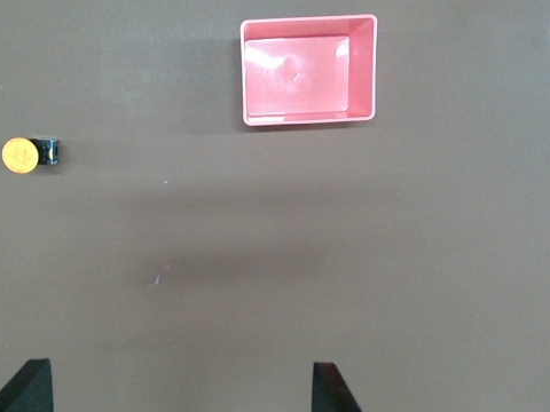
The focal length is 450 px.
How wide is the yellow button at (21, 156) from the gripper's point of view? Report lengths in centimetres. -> Roughly 3.9 centimetres.
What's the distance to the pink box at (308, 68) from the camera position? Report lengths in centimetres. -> Roughly 54.2 centimetres.
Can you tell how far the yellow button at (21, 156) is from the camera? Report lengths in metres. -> Roughly 0.483 metres.
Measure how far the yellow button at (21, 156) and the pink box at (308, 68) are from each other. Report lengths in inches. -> Roughly 13.8 inches.
